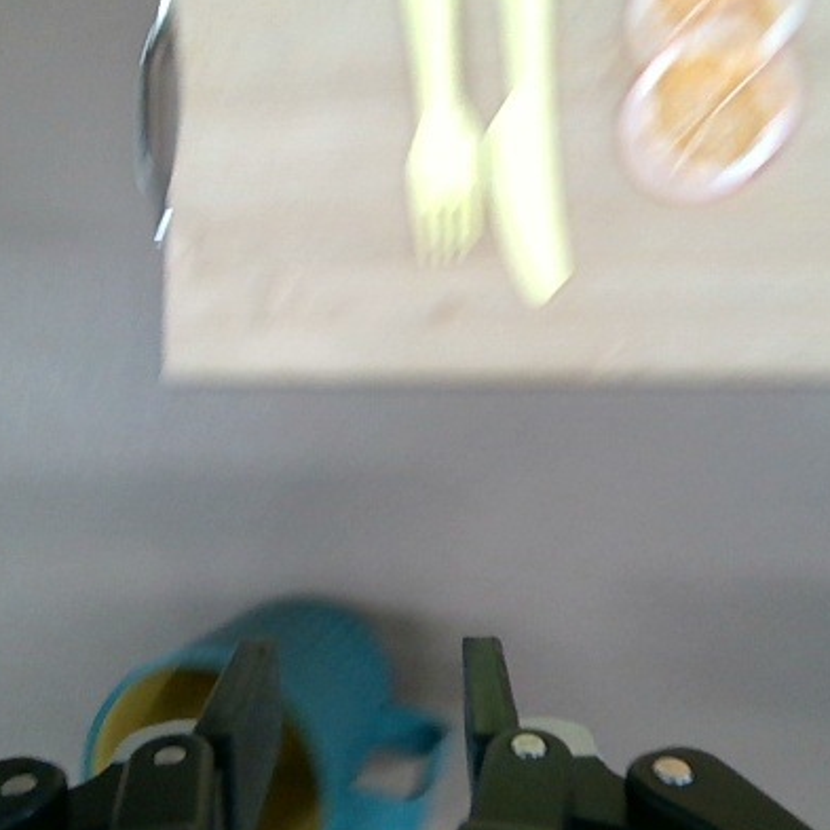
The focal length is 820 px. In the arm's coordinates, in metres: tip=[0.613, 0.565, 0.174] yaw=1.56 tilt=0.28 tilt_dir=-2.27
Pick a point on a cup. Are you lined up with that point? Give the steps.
Cup: pixel (343, 719)
Spot straight below the gripper: (480, 555)
Error right in the image: about -0.033 m
Error up in the image: about -0.038 m
Image right, in the arm's axes = (cos(yaw), sin(yaw)) = (cos(1.56), sin(1.56)) = (0.011, 1.000)
Image up, in the arm's axes = (-sin(yaw), cos(yaw)) = (-1.000, 0.011)
Move = error right * image right + error up * image up = -0.033 * (0.011, 1.000) + (-0.038) * (-1.000, 0.011) = (0.038, -0.033) m
Target = tip + move = (0.613, 0.565) + (0.038, -0.033) = (0.651, 0.532) m
Distance to move = sqrt(0.038^2 + (-0.033)^2) = 0.050 m
Lined up (within 0.02 m)? 0.050 >= 0.02, so no
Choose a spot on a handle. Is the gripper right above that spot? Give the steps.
Handle: pixel (159, 117)
Spot straight below the gripper: (480, 555)
Error right in the image: about -0.136 m
Error up in the image: about 0.188 m
Image right, in the arm's axes = (cos(yaw), sin(yaw)) = (cos(1.56), sin(1.56)) = (0.011, 1.000)
Image up, in the arm's axes = (-sin(yaw), cos(yaw)) = (-1.000, 0.011)
Move = error right * image right + error up * image up = -0.136 * (0.011, 1.000) + 0.188 * (-1.000, 0.011) = (-0.189, -0.134) m
Target = tip + move = (0.613, 0.565) + (-0.189, -0.134) = (0.424, 0.431) m
Distance to move = sqrt((-0.189)^2 + (-0.134)^2) = 0.232 m
Lined up (within 0.02 m)? 0.232 >= 0.02, so no
